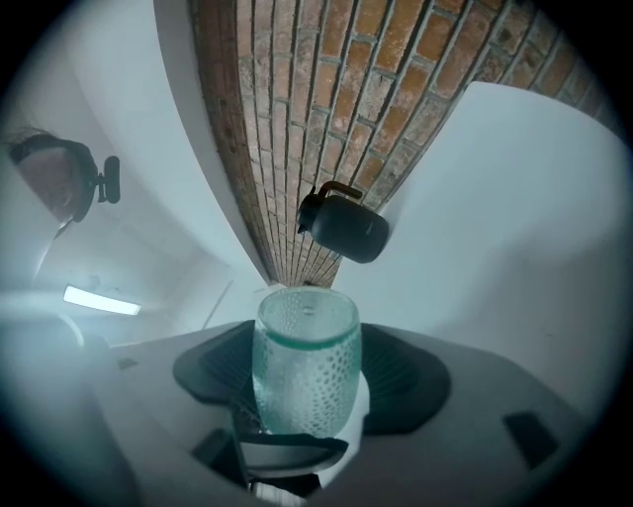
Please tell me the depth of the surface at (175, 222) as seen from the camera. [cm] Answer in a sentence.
From the viewpoint of this photo, the surface at (175, 222) is 168.7 cm away.
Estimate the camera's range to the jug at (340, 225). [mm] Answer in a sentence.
Measured from the camera, the jug at (340, 225) is 320 mm away.
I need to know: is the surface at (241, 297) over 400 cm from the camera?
no
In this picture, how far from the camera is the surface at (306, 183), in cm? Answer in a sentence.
The camera sees the surface at (306, 183) at a depth of 51.8 cm.
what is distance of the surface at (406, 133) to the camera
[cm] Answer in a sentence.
The distance between the lens and the surface at (406, 133) is 24.7 cm.
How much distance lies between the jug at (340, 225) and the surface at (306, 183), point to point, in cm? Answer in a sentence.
A string stretched from the jug at (340, 225) to the surface at (306, 183) would measure 28.9 cm.
